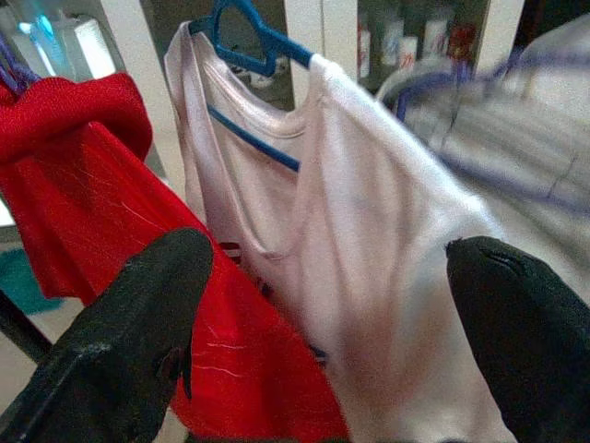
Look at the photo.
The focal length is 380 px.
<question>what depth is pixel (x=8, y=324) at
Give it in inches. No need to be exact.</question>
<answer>Approximately 15 in.</answer>
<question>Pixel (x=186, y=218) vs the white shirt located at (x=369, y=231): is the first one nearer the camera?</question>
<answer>Yes.</answer>
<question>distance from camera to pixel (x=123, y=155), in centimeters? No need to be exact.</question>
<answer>Somewhere near 17 cm.</answer>
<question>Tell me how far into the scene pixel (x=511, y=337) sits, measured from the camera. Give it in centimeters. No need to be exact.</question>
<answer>It's 7 cm away.</answer>
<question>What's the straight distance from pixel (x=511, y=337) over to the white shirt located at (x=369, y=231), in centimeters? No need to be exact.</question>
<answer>Straight line: 15 cm.</answer>
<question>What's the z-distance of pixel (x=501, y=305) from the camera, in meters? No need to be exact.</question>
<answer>0.08 m.</answer>
